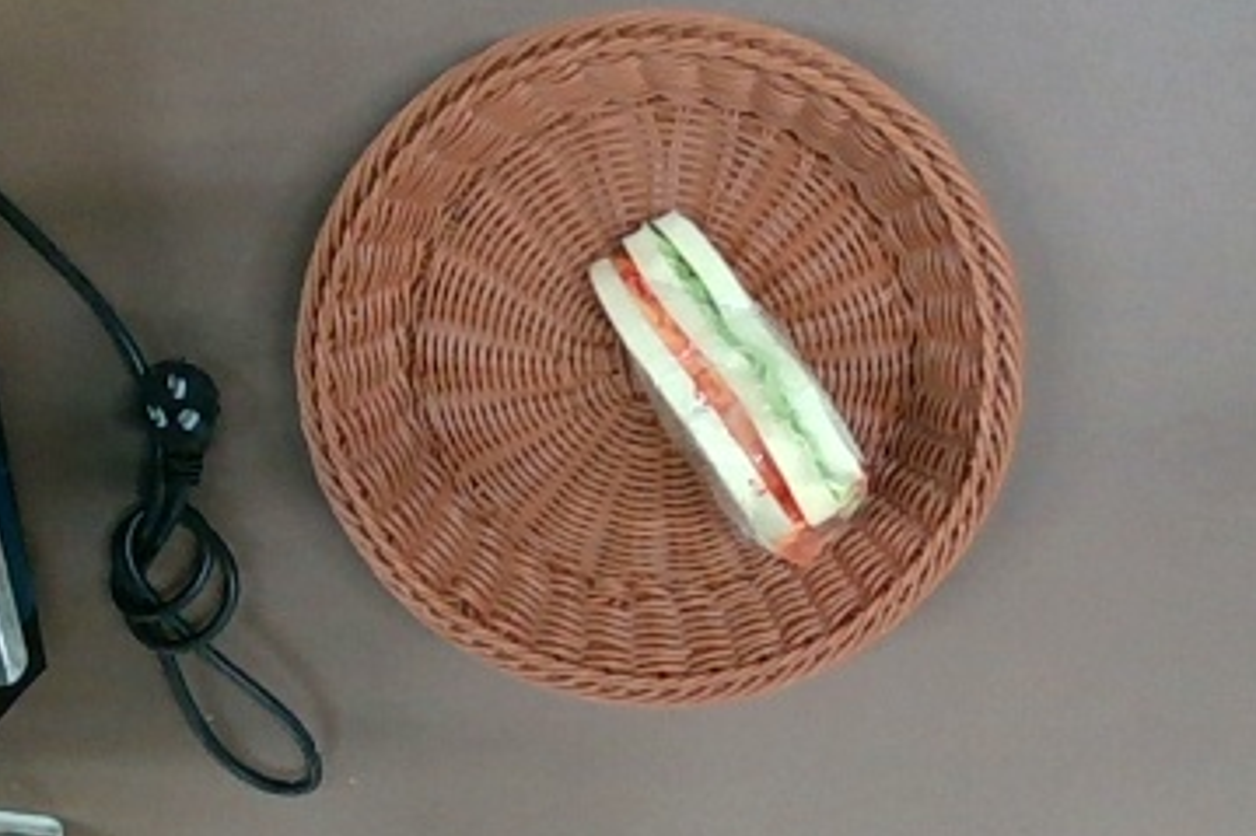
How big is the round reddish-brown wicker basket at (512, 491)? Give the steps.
Actual size ≈ 29.0 cm
Opposite edges: (299, 358), (1019, 358)
Size in pixels = 1019 − 299 = 720 px
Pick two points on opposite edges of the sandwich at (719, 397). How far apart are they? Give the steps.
Actual size ≈ 5.2 cm
Opposite edges: (675, 427), (792, 349)
Size in pixels = √((792 − 675)² + (427 − 349)²) = 141 px
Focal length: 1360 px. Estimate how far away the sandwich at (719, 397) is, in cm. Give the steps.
Distance from the camera = focal length × actual size ÷ size in pixels = 1360 × 5.2 ÷ 141 = 50.2 cm
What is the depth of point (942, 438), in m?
0.569
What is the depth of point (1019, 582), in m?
0.630
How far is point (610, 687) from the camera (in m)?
0.592
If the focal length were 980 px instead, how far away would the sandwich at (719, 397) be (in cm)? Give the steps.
Distance from the camera = focal length × actual size ÷ size in pixels = 980 × 5.2 ÷ 141 = 36.1 cm
